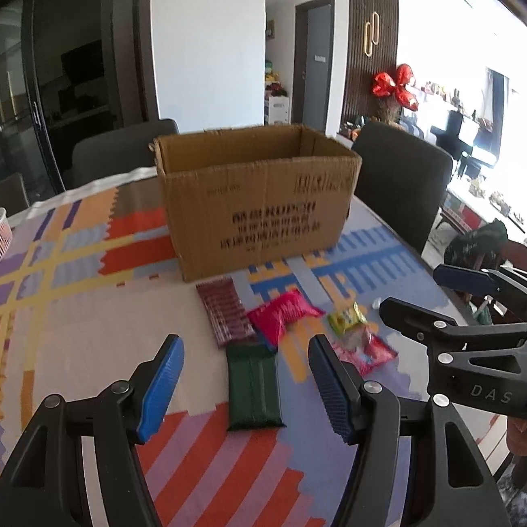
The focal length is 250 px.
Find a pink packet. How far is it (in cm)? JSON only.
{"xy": [283, 314], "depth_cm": 25.5}
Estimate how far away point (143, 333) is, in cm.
26.8
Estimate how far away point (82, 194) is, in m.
0.532
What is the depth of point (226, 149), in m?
0.341
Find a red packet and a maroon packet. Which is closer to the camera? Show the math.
Red packet: at (365, 353), depth ≈ 23.0 cm
Maroon packet: at (225, 314), depth ≈ 27.8 cm
Compare the depths: 23.0 < 27.8
Answer: red packet
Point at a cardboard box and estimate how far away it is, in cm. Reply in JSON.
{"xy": [257, 211], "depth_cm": 26.8}
